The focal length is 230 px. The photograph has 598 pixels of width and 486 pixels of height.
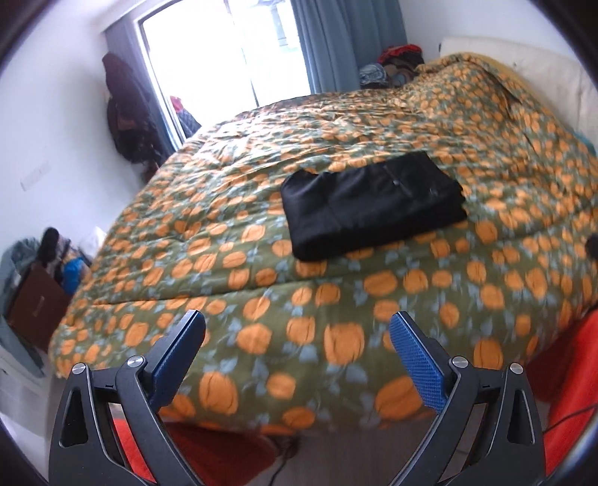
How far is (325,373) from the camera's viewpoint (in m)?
0.206

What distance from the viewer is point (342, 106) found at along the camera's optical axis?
104.5 cm

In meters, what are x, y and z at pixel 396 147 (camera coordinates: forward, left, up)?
(0.578, -0.295, 0.289)

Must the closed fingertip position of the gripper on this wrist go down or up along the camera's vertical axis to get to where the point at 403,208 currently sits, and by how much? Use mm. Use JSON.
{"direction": "up", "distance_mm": 93}

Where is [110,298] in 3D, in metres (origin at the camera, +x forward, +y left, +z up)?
(0.376, 0.410, -0.115)

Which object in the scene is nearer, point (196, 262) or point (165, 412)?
point (165, 412)

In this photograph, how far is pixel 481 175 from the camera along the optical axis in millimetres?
409

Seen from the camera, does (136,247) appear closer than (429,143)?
Yes

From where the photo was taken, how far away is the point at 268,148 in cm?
73.8

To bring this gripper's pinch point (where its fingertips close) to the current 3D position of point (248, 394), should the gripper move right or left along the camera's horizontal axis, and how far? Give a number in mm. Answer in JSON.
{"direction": "left", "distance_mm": 49}

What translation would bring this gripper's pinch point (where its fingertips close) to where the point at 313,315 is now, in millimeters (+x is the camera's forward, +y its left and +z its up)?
(131, -21, -46)

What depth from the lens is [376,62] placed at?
1.624m

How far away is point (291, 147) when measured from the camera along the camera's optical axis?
0.694 m

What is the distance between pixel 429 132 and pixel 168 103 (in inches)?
111.20

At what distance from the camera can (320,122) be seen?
87.0 cm

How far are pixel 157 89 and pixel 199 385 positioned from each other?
2957 mm

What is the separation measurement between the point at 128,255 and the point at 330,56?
7.237ft

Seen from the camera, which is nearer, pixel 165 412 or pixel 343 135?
pixel 165 412

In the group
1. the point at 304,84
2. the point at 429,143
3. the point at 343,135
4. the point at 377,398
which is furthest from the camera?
the point at 304,84

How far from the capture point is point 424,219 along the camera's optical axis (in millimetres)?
311

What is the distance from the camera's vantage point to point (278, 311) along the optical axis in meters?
0.278

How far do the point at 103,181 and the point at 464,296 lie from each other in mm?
2506

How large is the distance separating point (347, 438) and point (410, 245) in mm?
272

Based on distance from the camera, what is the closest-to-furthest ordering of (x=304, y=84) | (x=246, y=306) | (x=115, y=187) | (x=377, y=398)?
(x=377, y=398) < (x=246, y=306) < (x=115, y=187) < (x=304, y=84)

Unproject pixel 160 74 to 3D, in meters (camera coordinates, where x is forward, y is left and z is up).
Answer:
(1.819, 1.628, 2.078)

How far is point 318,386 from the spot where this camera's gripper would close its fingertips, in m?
0.127

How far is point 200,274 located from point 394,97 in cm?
140.0
